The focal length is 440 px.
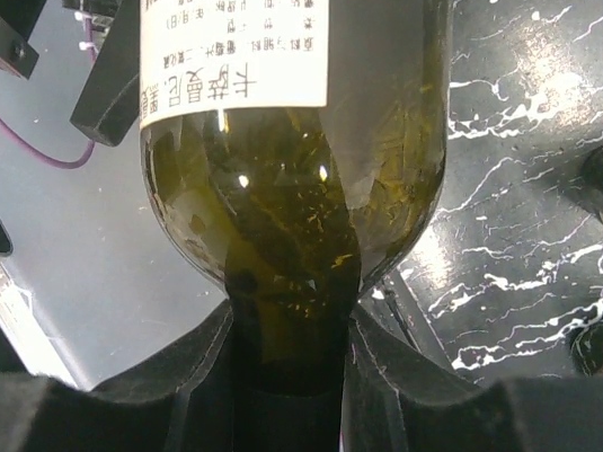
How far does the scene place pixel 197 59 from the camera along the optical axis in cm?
8.2

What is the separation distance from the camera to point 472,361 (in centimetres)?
43.1

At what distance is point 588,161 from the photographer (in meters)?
0.349

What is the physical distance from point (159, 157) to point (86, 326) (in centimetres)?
62.2

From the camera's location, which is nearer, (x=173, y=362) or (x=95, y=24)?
(x=173, y=362)

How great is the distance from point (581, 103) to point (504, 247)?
13.0 centimetres

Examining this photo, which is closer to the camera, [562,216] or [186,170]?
[186,170]

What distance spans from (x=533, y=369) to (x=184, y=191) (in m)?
0.427

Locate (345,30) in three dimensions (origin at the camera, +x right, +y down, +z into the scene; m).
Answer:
(0.008, -0.035, 0.079)

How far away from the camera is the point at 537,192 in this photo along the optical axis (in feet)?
1.231

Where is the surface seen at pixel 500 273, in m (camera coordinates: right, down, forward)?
(0.182, 0.043, 0.402)

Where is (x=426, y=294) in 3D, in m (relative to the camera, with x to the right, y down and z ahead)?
(0.122, 0.067, 0.431)

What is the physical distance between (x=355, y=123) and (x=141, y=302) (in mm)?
548

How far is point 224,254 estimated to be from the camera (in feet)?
0.312

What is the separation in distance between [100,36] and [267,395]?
50.1cm

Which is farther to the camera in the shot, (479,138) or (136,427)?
(479,138)

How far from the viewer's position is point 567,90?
35.0 cm

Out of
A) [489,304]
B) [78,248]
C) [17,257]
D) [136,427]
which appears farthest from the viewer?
[17,257]

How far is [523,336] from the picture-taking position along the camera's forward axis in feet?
1.339

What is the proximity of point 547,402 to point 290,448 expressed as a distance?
85 millimetres

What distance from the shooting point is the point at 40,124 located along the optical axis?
55.2cm

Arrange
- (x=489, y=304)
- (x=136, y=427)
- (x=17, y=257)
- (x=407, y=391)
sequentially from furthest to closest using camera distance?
(x=17, y=257), (x=489, y=304), (x=407, y=391), (x=136, y=427)

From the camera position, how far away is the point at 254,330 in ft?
0.341
